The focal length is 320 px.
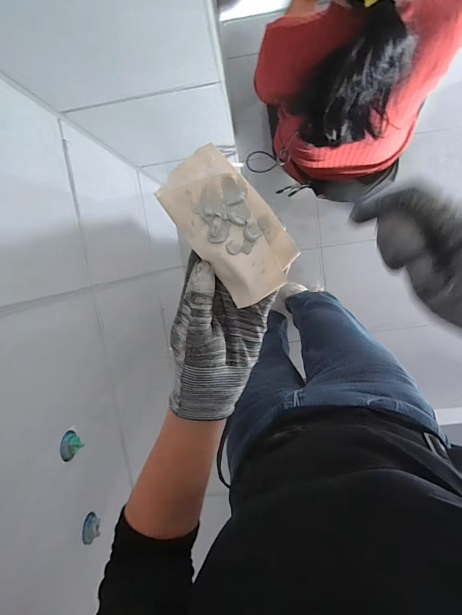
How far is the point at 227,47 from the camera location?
1.165 m

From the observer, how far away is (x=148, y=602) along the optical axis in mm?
307

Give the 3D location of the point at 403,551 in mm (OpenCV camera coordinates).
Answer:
(154, 215, 294)

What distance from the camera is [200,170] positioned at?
24.8 centimetres

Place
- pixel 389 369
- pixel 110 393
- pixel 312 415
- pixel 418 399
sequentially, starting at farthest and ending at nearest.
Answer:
pixel 110 393
pixel 389 369
pixel 418 399
pixel 312 415

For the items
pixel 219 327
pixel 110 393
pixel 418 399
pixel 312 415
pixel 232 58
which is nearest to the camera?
pixel 219 327

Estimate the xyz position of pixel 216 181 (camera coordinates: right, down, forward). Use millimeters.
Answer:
(-11, -99, 246)

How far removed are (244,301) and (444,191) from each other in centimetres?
159.7

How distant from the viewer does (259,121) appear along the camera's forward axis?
1.389 meters

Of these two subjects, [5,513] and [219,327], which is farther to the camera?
[5,513]

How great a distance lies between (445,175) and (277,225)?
1.566 meters

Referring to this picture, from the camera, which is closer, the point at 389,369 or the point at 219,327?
the point at 219,327

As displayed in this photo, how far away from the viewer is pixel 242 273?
0.262 m

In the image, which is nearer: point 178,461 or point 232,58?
point 178,461

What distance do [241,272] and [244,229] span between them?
1.34 inches

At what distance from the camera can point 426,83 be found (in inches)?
23.01

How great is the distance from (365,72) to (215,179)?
450mm

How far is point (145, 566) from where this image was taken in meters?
0.322

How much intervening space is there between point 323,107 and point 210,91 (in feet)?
1.018

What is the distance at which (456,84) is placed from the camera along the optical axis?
1258mm

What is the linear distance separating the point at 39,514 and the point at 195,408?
15.53 inches

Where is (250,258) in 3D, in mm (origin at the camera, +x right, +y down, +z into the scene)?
(16, -40, 260)

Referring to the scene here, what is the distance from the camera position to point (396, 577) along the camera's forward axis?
0.291 m
